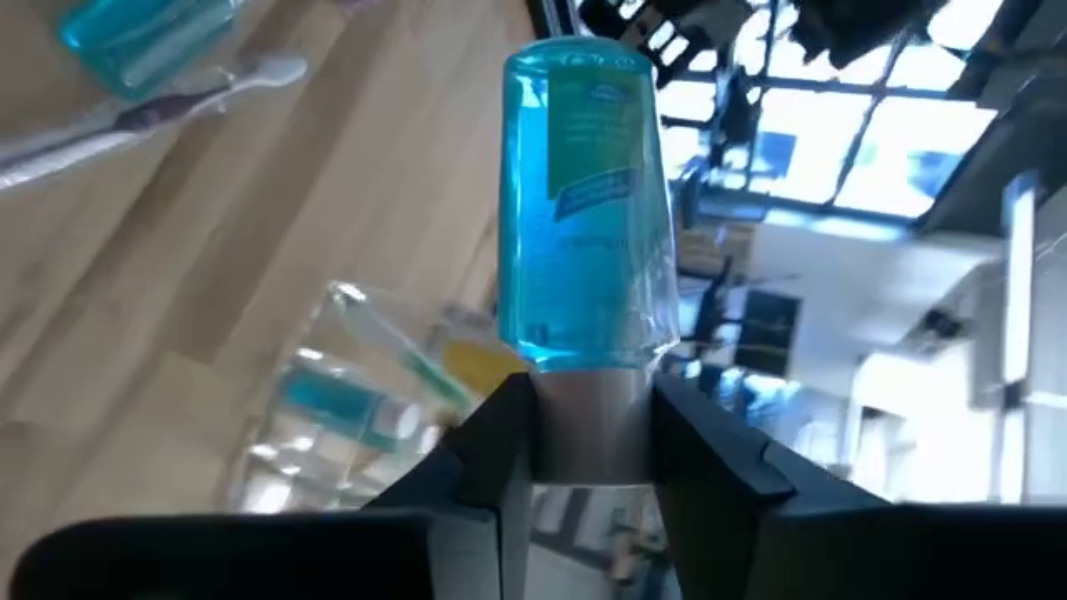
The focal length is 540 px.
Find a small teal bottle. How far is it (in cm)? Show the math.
Location: (587, 235)
Endpoints: (577, 36), (590, 368)
Apparent size = sqrt((590 - 577)^2 + (368 - 36)^2) = 332 px
True size: about 5.9 cm
Depth = focal length * true size / apparent size = 540 * 5.9 / 332 = 9.6 cm
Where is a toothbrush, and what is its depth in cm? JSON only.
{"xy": [272, 72], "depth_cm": 30.4}
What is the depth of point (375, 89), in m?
0.383
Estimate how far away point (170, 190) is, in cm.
26.7
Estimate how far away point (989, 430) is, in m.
3.239
